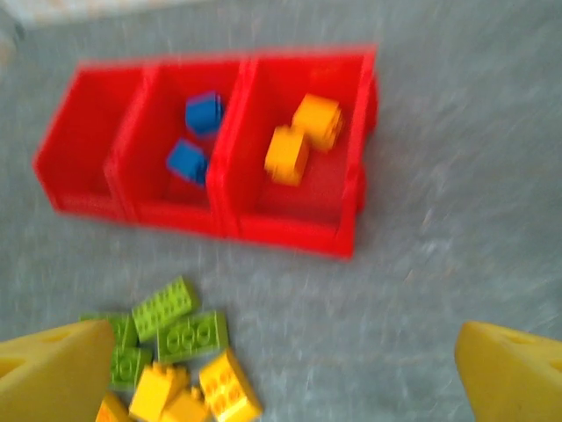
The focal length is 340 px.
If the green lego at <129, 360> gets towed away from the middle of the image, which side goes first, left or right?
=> left
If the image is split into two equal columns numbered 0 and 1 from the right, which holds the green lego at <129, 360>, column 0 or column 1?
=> column 1
